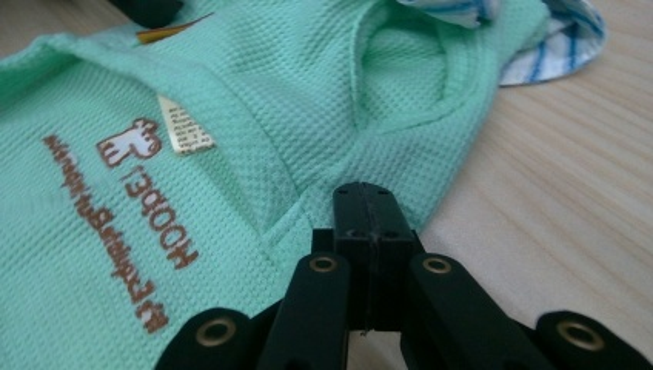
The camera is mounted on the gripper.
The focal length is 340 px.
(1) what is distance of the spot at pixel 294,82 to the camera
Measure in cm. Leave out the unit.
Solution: 11.3
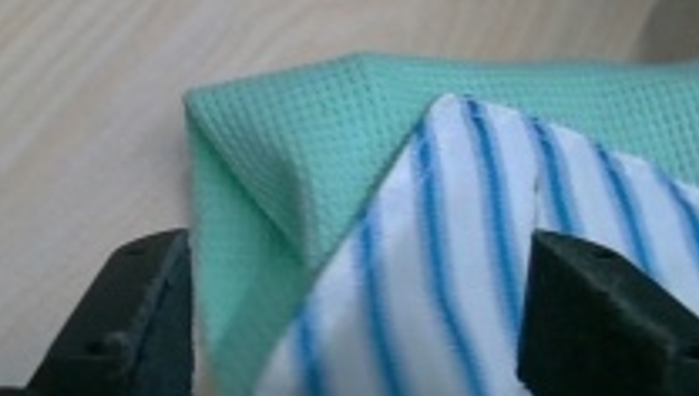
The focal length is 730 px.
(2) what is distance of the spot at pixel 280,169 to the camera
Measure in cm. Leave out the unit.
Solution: 15.9
